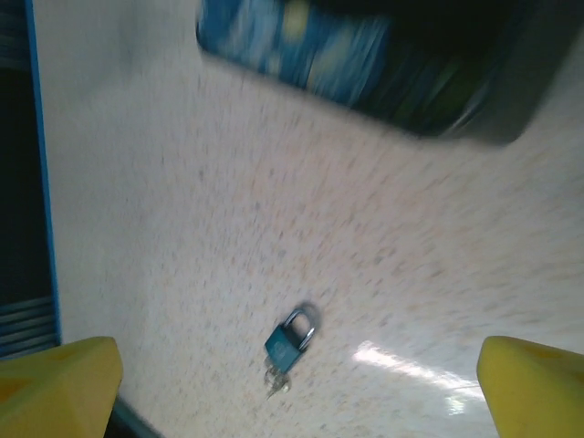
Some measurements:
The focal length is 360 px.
The estimated depth of the padlock at (x=291, y=337) from the camera is 234mm.
From the lens, the spot at pixel (x=334, y=401) is about 218mm away.
distance from the spot at pixel (x=27, y=64) to the padlock at (x=291, y=337) is roughly 721mm
Going straight from the spot at pixel (x=533, y=19) to the spot at pixel (x=215, y=397) covers 327mm.
